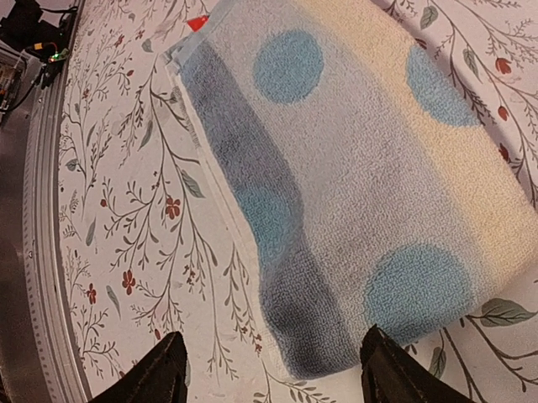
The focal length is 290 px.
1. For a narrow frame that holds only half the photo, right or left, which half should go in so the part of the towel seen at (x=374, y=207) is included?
Right.
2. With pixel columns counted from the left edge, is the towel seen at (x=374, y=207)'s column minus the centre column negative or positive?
Positive.
